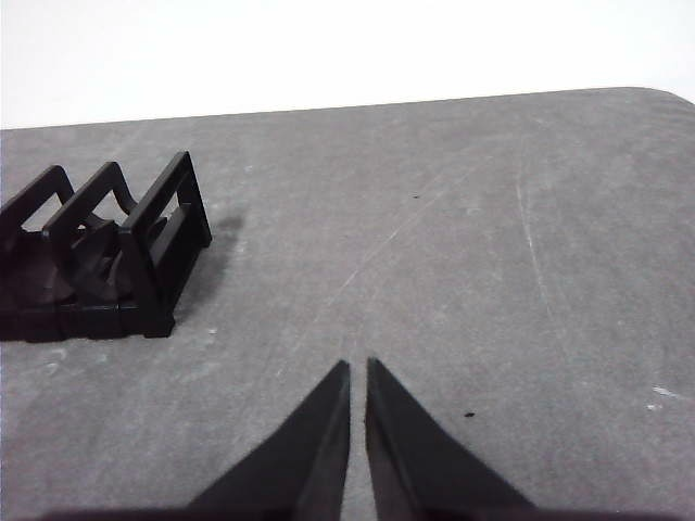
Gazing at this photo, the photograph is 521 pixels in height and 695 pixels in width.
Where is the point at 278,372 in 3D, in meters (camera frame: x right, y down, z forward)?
(-0.044, 0.065, 0.279)

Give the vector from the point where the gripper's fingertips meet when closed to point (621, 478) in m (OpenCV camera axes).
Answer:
(0.116, 0.067, 0.093)

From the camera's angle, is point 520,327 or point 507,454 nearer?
point 507,454

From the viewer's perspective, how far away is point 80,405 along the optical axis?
0.878 feet

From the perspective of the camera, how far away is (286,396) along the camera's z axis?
0.870 feet

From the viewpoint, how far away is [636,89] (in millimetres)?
682

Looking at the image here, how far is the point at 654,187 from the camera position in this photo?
1.442 feet

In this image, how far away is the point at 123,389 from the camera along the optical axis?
0.276 m

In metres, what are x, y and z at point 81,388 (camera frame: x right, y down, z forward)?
(-0.155, 0.073, 0.278)

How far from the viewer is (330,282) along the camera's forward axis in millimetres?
349

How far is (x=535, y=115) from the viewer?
24.14 inches

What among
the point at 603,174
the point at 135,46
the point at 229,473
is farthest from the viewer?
the point at 135,46

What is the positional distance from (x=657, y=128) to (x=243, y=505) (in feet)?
2.068

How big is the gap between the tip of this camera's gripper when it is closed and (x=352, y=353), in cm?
16.8

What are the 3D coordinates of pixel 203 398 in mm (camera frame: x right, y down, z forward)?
(-83, 76, 267)

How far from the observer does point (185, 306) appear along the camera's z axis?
0.335 meters

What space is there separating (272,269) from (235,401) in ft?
0.403

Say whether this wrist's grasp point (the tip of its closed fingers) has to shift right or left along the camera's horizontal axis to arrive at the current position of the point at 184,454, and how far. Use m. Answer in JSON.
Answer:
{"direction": "left", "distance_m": 0.085}

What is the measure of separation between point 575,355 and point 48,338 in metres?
0.320

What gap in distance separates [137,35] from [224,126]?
6.30 inches

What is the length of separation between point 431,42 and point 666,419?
55.6 cm

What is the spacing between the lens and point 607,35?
0.655 metres

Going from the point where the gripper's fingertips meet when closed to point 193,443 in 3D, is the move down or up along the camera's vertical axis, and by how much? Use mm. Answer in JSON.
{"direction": "down", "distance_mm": 62}

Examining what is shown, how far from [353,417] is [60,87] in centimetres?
66.2

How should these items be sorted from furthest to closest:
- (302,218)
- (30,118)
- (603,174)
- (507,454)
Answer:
(30,118) > (603,174) > (302,218) > (507,454)

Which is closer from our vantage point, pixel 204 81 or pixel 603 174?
pixel 603 174

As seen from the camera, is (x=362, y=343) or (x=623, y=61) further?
(x=623, y=61)
